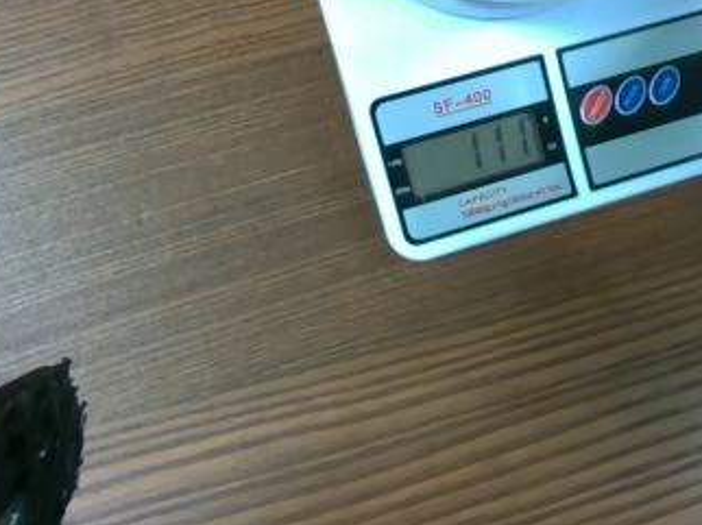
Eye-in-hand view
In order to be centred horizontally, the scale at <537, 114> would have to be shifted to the left.
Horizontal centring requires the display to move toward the left.
